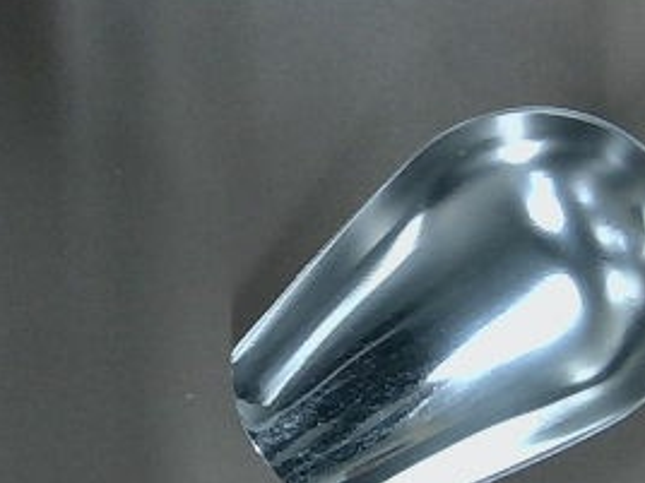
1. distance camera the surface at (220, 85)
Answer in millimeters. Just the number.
368
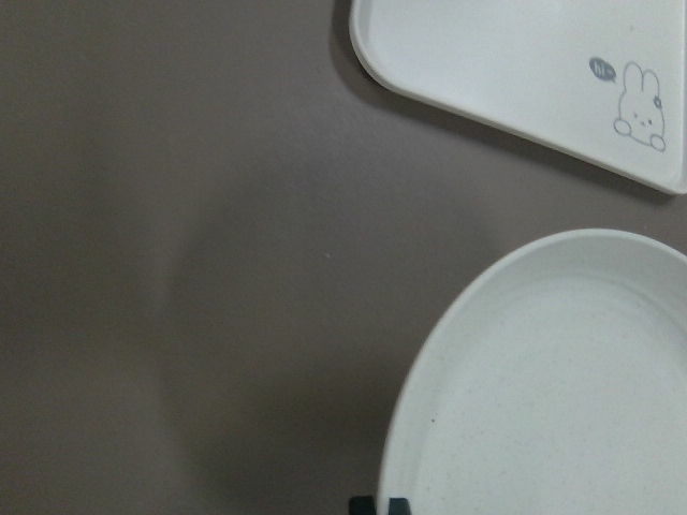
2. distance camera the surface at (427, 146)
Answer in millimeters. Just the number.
289
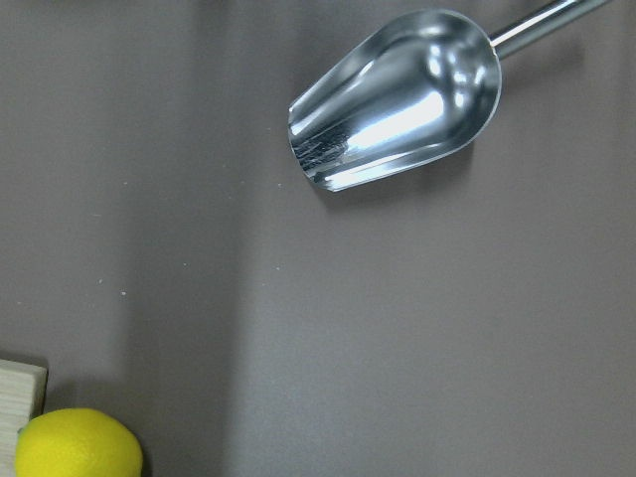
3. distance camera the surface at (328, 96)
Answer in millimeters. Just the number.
322
